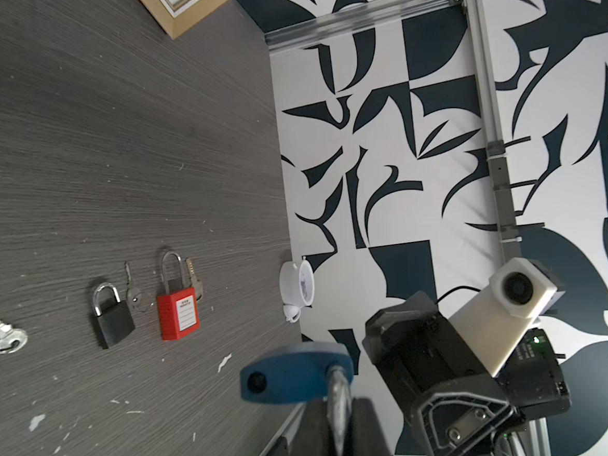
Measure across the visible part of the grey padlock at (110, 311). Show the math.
Physical size: about 5.1 cm
Edges: (101, 283), (120, 341)
Size in pixels = sqrt((120 - 101)^2 + (341 - 283)^2) = 61 px
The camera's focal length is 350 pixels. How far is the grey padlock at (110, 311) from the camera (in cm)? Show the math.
Distance from the camera = focal length * physical size / size in pixels = 350 * 5.1 / 61 = 29.3 cm
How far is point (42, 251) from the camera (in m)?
0.27
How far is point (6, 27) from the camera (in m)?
0.26
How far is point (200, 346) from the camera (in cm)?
42.9
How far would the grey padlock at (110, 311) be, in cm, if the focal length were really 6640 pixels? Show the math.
Distance from the camera = focal length * physical size / size in pixels = 6640 * 5.1 / 61 = 555.1 cm
